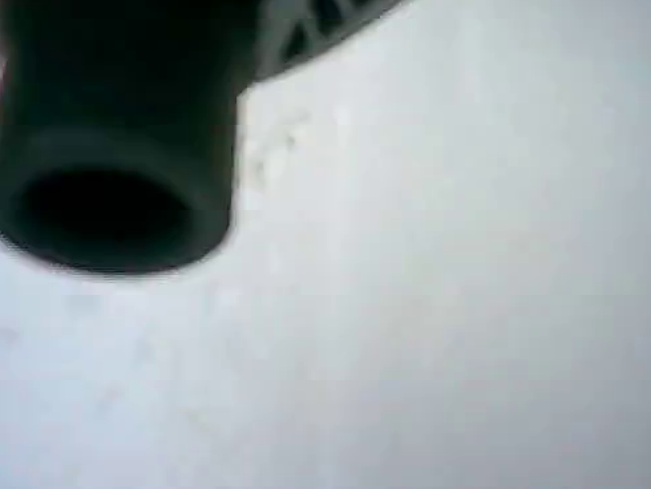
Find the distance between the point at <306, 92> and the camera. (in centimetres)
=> 23.7 cm
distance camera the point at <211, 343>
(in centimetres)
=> 23.9 cm
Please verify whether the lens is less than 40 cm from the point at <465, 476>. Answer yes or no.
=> yes
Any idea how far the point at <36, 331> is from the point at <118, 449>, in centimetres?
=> 5.6 cm
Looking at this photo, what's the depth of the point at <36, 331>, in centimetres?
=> 23.7 cm
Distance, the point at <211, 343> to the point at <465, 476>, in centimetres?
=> 11.6 cm
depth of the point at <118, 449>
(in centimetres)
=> 24.0 cm
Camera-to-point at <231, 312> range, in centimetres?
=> 23.9 cm
